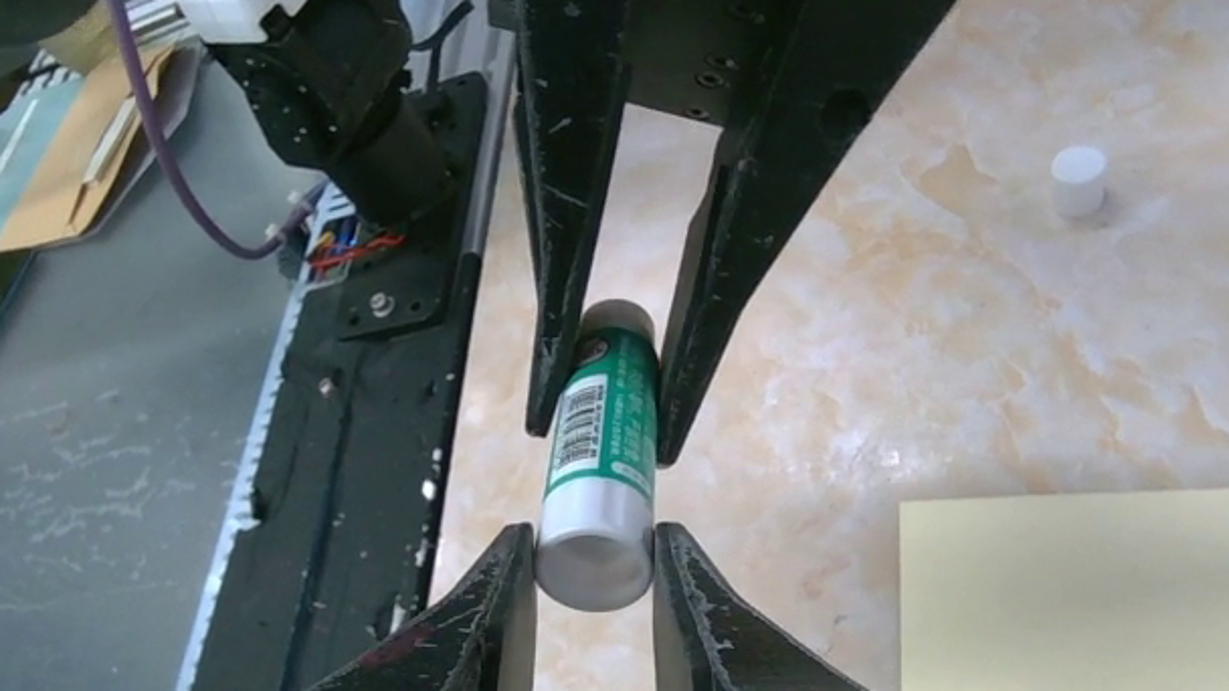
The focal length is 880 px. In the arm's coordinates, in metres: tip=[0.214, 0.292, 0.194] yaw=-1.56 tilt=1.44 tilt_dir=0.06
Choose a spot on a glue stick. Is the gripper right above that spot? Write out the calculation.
Glue stick: at (599, 494)
Going straight down, the gripper lands at: (598, 544)
Error right in the image ~ 0.005 m
Error up in the image ~ 0.003 m
Image right, in the arm's axes = (cos(yaw), sin(yaw)) = (cos(-1.56), sin(-1.56)) = (0.011, -1.000)
Image up, in the arm's axes = (-sin(yaw), cos(yaw)) = (1.000, 0.011)
Move = error right * image right + error up * image up = 0.005 * (0.011, -1.000) + 0.003 * (1.000, 0.011) = (0.003, -0.005) m
New position = tip + move = (0.214, 0.292) + (0.003, -0.005) = (0.217, 0.287) m
Length of the move = sqrt(0.003**2 + (-0.005)**2) = 0.006 m
Lined up (within 0.02 m)? 0.006 < 0.02, so yes
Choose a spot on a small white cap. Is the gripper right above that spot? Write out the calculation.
Small white cap: at (1082, 164)
Going straight down, the gripper lands at: (598, 544)
Error right in the image ~ 0.139 m
Error up in the image ~ 0.206 m
Image right, in the arm's axes = (cos(yaw), sin(yaw)) = (cos(-1.56), sin(-1.56)) = (0.011, -1.000)
Image up, in the arm's axes = (-sin(yaw), cos(yaw)) = (1.000, 0.011)
Move = error right * image right + error up * image up = 0.139 * (0.011, -1.000) + 0.206 * (1.000, 0.011) = (0.208, -0.137) m
New position = tip + move = (0.214, 0.292) + (0.208, -0.137) = (0.422, 0.155) m
Length of the move = sqrt(0.208**2 + (-0.137)**2) = 0.249 m
Lined up (within 0.02 m)? 0.249 >= 0.02, so no
